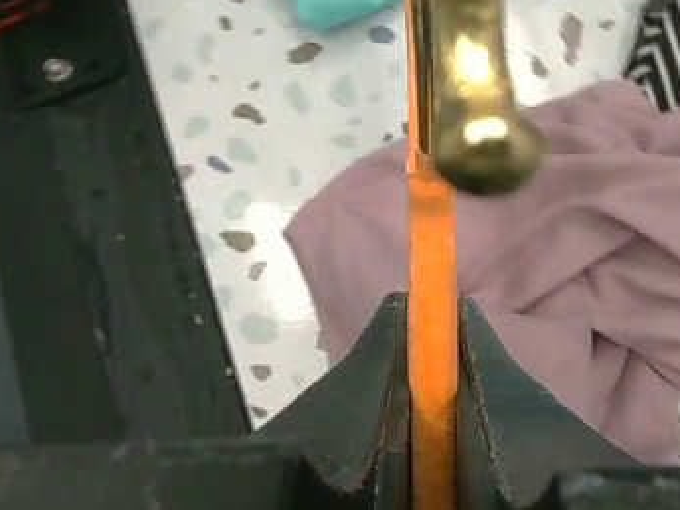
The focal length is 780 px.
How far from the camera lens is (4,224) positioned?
1.515 ft

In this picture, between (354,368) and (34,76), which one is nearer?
(354,368)

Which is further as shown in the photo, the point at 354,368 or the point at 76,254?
the point at 76,254

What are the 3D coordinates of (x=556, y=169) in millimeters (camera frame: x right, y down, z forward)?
(101, -40, 353)

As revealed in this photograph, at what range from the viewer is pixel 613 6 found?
0.417m

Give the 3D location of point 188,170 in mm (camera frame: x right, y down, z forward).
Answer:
(-84, -48, 451)

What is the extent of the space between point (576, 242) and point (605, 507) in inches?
13.12

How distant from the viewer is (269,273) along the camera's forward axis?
429mm

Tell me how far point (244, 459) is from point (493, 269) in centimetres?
35.2

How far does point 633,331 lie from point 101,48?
33.7cm

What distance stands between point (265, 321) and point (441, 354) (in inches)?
12.93

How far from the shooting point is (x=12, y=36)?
48.1 cm

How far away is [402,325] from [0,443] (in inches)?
14.73

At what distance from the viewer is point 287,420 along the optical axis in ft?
0.289

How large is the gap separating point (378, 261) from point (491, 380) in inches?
12.05

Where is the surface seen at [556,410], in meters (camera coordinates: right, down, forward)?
(0.025, 0.018, 0.087)

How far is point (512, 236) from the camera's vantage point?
1.211 ft

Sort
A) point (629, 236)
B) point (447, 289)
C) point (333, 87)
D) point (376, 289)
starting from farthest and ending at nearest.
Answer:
point (333, 87) > point (376, 289) > point (629, 236) > point (447, 289)

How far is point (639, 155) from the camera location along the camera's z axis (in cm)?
35.3

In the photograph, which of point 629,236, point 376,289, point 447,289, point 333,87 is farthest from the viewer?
point 333,87

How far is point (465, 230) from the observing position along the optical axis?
380 millimetres

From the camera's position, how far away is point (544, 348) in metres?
0.358

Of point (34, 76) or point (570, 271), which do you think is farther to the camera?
point (34, 76)
